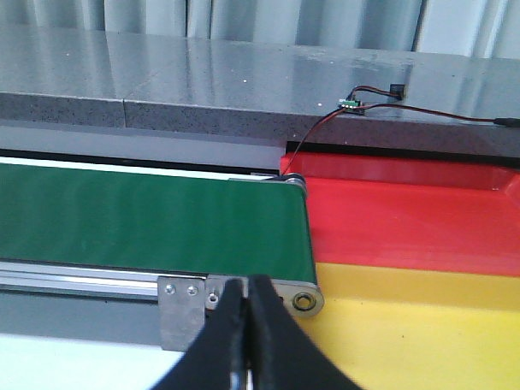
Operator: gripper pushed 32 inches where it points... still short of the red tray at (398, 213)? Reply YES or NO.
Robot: NO.
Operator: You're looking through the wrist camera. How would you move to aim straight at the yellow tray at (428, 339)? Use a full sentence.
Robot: The end effector points straight at the yellow tray at (428, 339) after shifting 5.6 inches right and 6.0 inches down.
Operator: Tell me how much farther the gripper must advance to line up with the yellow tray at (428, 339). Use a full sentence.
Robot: Counting only the direction the gripper points, the yellow tray at (428, 339) is ahead of the jaw tips by 7.0 inches.
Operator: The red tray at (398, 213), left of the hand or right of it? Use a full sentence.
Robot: Relative to the gripper, the red tray at (398, 213) is on the right.
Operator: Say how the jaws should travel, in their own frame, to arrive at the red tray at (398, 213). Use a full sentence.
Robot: The gripper should go 7.2 inches right, 5.1 inches down and 14.8 inches forward.
